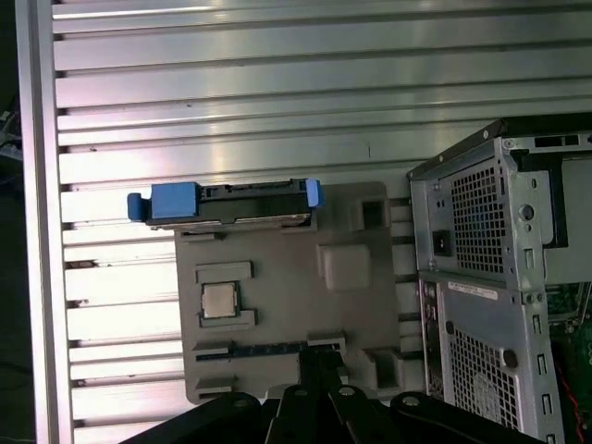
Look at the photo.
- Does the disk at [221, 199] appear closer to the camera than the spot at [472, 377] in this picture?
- yes
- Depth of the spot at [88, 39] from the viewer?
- 38.2 cm
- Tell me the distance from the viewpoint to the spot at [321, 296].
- 36.9 cm
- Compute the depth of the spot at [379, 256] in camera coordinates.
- 37.3 cm
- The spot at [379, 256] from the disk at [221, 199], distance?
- 20.5 cm
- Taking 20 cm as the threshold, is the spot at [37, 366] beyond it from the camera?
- yes
